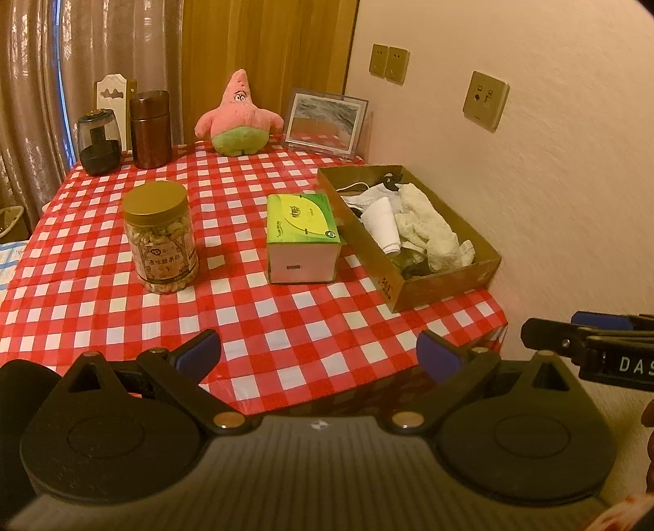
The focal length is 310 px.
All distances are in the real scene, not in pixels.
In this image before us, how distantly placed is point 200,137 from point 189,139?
14.2 centimetres

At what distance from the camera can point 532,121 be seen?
34.1 centimetres

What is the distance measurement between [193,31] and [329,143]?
0.514 metres

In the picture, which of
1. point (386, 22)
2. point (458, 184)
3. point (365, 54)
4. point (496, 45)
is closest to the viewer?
point (496, 45)

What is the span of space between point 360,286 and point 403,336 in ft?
0.342

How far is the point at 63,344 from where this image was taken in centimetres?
30.2

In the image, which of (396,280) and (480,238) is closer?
(396,280)

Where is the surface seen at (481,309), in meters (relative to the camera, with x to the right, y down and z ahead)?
(0.268, 0.082, 0.450)

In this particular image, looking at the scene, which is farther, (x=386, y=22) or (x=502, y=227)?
(x=386, y=22)

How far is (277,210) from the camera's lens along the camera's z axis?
446mm

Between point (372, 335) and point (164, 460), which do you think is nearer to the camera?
point (164, 460)

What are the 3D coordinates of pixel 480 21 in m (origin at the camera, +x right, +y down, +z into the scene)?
(0.284, -0.419, 0.356)

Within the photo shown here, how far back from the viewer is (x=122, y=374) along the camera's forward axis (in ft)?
0.247

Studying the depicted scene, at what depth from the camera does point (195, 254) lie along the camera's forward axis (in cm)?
43.1

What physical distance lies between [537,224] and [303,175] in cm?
52.4

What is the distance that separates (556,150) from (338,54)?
72.9 centimetres

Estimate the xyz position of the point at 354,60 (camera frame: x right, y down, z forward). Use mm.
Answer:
(107, -614, 794)

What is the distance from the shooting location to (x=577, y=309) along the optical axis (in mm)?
313

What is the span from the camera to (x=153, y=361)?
8.1 centimetres

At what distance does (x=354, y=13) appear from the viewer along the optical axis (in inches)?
27.63

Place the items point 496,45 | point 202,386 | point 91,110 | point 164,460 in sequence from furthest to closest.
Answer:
1. point 91,110
2. point 496,45
3. point 202,386
4. point 164,460

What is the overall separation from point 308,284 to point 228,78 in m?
0.672

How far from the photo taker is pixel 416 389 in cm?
41.2
